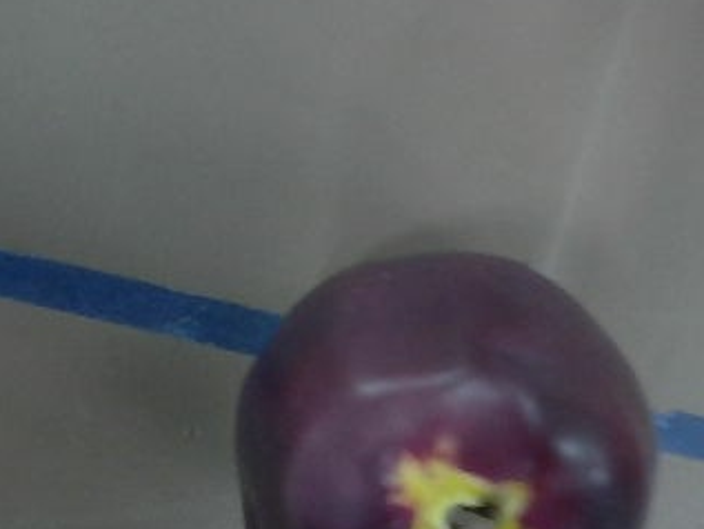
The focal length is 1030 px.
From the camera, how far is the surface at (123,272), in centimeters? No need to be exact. The camera is 21 cm from the surface at (123,272).
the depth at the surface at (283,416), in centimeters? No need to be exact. It's about 17 cm away.
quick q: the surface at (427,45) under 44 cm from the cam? yes
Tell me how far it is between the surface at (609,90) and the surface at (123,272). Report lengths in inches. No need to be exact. Best guess: 4 in.
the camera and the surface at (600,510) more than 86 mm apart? yes
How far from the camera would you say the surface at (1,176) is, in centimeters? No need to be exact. Its depth is about 21 cm.
